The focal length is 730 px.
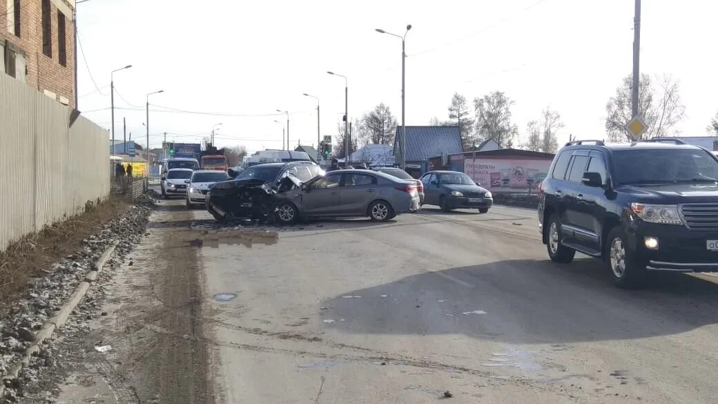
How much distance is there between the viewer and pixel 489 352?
252 inches

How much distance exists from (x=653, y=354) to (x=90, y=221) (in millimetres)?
13559

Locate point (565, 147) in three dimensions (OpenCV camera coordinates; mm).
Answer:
(3374, -890, 11906)

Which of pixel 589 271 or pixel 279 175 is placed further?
pixel 279 175

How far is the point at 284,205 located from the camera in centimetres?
1939

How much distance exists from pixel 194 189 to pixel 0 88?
1698 cm

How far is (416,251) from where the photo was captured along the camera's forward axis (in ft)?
43.8

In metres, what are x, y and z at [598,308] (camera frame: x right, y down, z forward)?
(2.66, 1.18, 8.11)

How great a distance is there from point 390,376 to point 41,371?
2852mm

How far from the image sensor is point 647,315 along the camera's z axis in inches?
304

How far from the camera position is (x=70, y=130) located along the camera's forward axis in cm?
1741

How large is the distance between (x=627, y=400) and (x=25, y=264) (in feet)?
26.2

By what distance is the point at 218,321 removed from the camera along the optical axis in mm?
7859

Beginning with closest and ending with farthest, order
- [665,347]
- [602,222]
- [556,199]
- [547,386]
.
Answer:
[547,386]
[665,347]
[602,222]
[556,199]

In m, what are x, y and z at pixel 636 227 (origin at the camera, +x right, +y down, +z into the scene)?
(3.31, 0.30, 8.70)

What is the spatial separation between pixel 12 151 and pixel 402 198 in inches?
436

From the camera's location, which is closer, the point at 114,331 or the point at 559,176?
the point at 114,331

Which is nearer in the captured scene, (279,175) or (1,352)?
(1,352)

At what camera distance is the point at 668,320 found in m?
7.46

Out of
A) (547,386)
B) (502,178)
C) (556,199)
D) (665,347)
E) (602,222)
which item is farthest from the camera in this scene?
(502,178)

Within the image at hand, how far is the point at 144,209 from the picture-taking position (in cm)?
2544

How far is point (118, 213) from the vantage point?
21.0 m

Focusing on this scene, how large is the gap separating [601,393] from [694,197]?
4.19 metres
